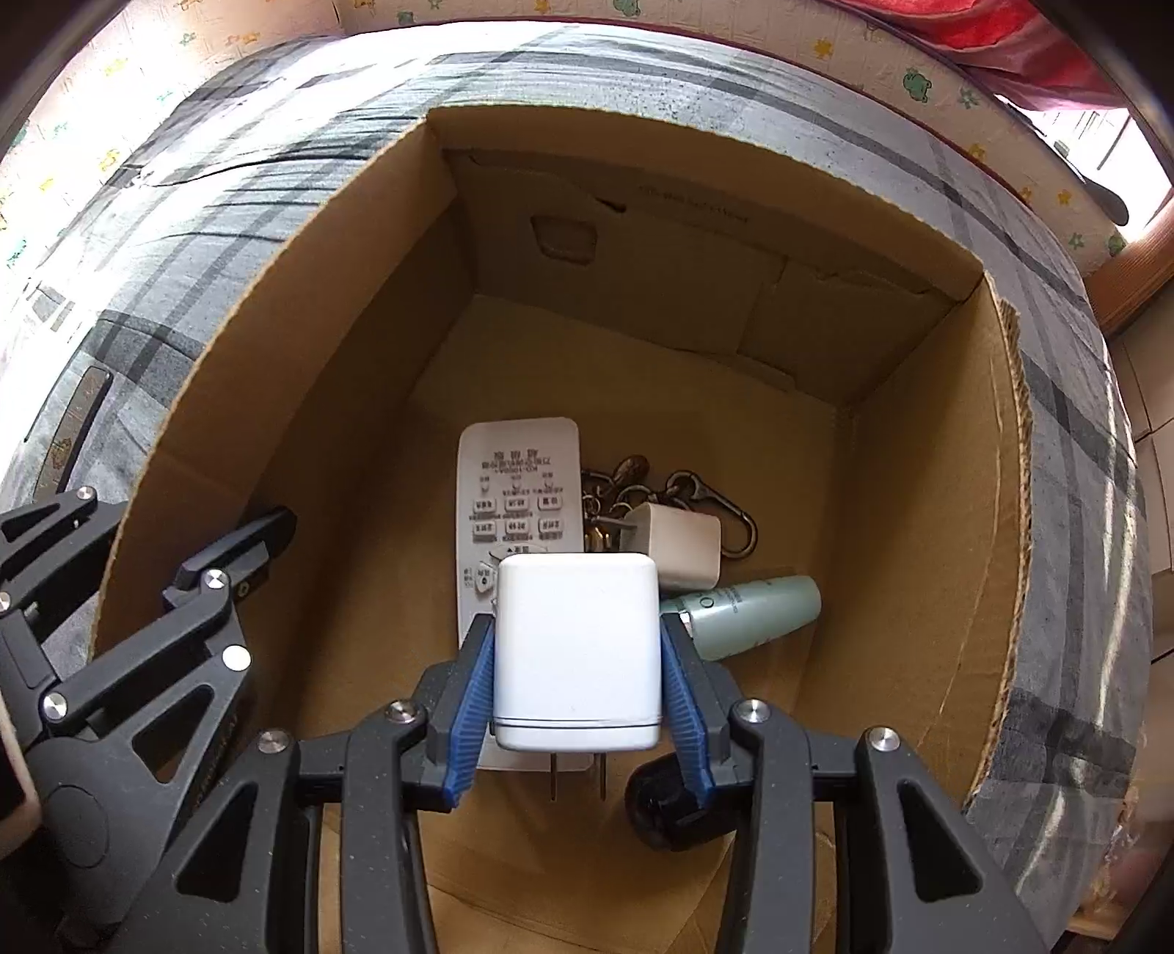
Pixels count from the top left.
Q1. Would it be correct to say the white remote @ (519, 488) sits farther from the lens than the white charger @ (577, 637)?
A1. yes

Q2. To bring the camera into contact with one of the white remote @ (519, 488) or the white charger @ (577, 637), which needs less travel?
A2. the white charger

